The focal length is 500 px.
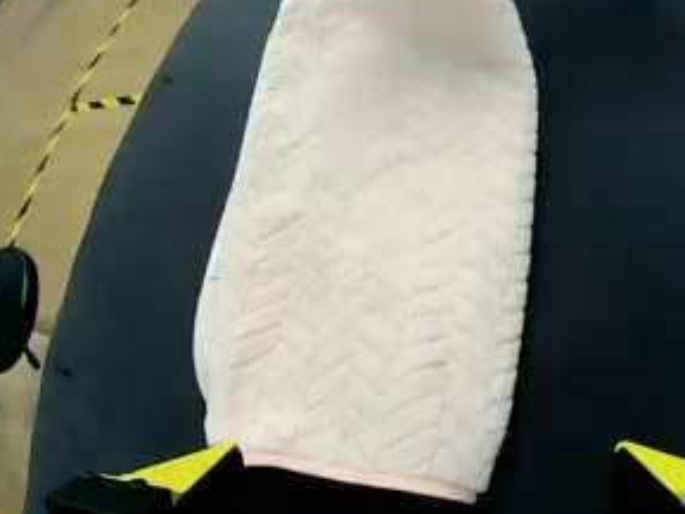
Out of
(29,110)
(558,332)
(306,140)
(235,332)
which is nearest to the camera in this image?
(558,332)

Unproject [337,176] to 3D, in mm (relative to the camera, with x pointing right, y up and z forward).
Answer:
(-3, 51, 316)

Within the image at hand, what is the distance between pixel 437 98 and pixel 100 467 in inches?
13.70

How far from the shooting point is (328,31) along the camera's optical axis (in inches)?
13.54

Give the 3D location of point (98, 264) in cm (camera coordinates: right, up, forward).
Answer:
(-20.0, -0.5, 37.7)

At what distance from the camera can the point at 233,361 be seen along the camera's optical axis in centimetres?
27.5

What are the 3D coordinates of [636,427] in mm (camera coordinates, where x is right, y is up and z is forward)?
(152, -91, 221)

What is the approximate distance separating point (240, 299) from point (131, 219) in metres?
0.15

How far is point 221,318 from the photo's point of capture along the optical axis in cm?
30.0

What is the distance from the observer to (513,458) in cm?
23.7

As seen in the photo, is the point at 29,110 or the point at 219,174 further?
the point at 29,110

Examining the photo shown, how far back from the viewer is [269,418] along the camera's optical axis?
0.818 ft

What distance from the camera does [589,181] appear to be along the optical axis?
279 millimetres

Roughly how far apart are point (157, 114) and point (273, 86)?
0.462ft

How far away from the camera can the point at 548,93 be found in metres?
0.31

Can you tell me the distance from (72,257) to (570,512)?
1.57 m

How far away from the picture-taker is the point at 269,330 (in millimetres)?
282

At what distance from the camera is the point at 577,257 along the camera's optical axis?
0.868ft

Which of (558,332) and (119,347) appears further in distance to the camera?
(119,347)

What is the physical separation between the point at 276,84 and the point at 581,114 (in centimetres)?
21.3

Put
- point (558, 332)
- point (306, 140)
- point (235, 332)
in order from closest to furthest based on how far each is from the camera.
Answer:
point (558, 332), point (235, 332), point (306, 140)

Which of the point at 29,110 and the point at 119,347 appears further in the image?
the point at 29,110

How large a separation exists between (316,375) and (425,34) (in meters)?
0.24
